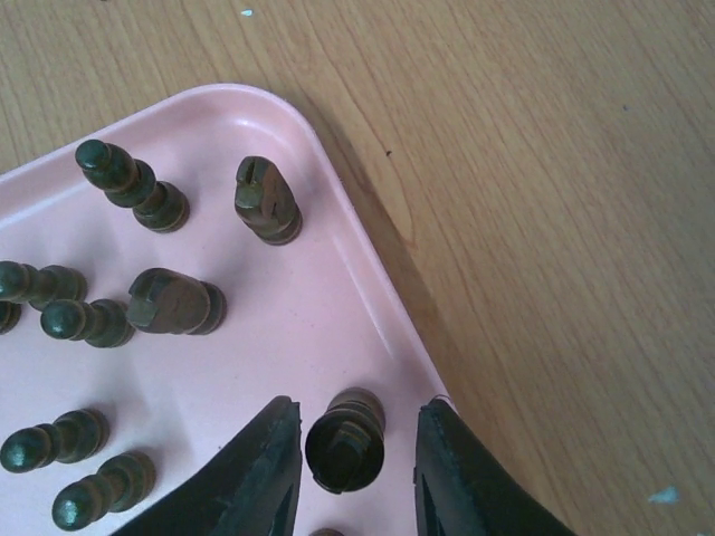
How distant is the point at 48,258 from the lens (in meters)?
0.147

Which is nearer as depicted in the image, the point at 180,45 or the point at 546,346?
the point at 546,346

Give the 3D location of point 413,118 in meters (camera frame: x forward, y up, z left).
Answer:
(0.152, 0.052, -0.019)

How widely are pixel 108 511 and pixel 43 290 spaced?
0.066 meters

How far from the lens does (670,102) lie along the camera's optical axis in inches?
5.84

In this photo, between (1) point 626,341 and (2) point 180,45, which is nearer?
(1) point 626,341

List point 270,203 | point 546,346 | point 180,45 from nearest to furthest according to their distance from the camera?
point 270,203 < point 546,346 < point 180,45

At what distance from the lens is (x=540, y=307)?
138mm

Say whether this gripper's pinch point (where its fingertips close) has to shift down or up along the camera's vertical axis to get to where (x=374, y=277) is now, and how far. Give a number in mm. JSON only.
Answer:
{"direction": "up", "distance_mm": 31}

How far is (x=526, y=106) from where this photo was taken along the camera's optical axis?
0.495 ft

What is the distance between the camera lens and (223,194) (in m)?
0.148

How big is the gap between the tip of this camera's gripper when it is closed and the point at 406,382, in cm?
4.0

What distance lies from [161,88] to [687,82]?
0.611ft

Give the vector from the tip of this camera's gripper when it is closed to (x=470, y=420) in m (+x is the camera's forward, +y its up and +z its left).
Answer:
(0.038, -0.013, -0.033)

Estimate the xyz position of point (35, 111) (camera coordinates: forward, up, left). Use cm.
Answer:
(16.1, 5.8, 12.0)

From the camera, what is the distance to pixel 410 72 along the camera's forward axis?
15.6cm

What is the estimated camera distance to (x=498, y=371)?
0.135 metres

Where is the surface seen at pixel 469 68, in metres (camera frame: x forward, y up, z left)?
(0.155, 0.071, -0.040)

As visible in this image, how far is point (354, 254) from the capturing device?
13.8cm

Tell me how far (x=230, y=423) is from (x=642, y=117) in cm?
16.9

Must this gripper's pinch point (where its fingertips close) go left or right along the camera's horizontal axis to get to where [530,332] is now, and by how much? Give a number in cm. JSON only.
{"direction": "right", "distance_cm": 5.3}

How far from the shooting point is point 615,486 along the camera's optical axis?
0.418 ft

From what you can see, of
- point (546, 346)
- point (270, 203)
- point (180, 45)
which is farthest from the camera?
point (180, 45)

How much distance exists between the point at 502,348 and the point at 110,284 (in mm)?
129

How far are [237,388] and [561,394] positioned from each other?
100 millimetres

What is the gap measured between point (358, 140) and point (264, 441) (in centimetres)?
11.2

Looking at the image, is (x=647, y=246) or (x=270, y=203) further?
(x=647, y=246)
